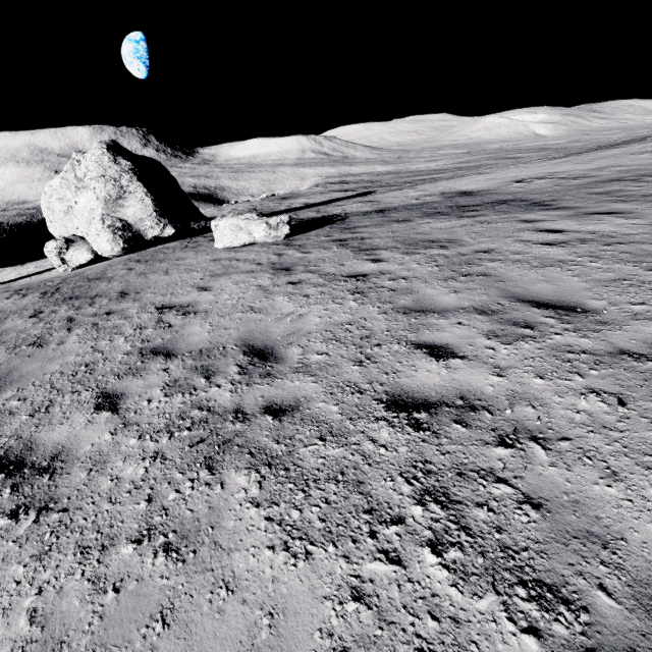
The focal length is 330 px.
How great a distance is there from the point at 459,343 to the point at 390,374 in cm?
103

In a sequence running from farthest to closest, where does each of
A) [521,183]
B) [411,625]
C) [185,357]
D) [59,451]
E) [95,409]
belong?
[521,183] > [185,357] > [95,409] > [59,451] > [411,625]

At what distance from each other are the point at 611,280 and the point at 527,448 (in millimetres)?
3917

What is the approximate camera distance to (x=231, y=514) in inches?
96.2

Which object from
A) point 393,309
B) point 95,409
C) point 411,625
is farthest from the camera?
point 393,309

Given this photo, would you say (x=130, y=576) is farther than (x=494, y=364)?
No

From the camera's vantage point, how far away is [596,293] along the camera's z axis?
4.60 meters

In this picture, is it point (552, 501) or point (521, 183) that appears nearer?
point (552, 501)

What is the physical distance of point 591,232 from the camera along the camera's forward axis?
704 centimetres

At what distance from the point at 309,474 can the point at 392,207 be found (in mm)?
15377

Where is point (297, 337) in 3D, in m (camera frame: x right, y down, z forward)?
(-0.41, 0.17, 4.83)

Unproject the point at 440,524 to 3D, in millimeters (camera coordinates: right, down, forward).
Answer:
(759, 1313, 2160)

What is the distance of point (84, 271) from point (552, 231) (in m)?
16.7

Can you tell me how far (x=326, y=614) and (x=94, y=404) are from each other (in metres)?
3.70

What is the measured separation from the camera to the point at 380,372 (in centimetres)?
375

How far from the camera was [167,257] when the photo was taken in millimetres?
12969

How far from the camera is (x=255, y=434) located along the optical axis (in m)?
3.16

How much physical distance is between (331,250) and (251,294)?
341 centimetres

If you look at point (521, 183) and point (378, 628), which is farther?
point (521, 183)

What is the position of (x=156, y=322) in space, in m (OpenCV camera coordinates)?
(-3.28, -0.07, 6.30)

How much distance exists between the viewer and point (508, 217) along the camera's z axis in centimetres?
944

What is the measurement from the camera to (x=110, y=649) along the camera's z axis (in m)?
1.83

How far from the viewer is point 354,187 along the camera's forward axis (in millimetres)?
52812
